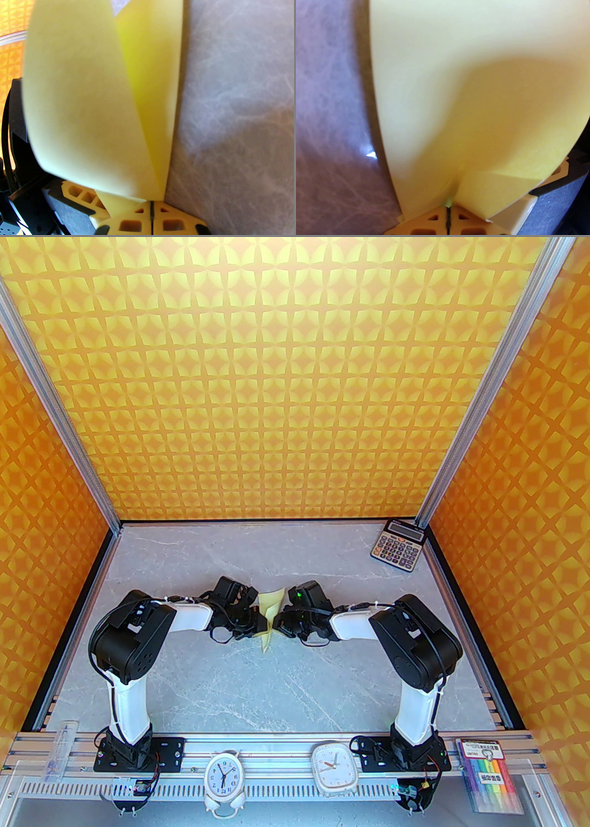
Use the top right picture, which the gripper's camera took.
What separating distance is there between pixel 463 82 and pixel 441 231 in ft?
0.194

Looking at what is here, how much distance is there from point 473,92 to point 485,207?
1.88 inches

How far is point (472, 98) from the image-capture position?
2.63 inches

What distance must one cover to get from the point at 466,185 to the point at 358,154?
0.048 meters

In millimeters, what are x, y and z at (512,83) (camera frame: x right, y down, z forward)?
(27, -13, 67)

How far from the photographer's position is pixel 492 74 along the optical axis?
6.5 cm

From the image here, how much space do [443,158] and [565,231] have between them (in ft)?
0.335

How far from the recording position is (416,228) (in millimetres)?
67

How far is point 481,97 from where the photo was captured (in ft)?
0.221

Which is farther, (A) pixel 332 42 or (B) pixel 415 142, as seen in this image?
(B) pixel 415 142

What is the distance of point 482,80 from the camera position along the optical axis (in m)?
0.065

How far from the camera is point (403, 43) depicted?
0.161 ft

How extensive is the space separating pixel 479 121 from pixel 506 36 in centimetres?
3.5

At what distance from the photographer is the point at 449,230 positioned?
6.6 centimetres

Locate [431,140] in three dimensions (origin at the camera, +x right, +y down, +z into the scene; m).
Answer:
(-0.004, 0.008, 0.065)

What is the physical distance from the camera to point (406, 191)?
6.6 cm

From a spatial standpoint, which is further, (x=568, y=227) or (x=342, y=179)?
(x=568, y=227)

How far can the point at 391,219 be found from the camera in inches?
2.53

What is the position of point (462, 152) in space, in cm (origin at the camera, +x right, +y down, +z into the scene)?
(0.8, 1.4, 7.4)

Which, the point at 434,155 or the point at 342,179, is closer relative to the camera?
the point at 342,179

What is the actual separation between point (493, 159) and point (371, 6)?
0.069 m
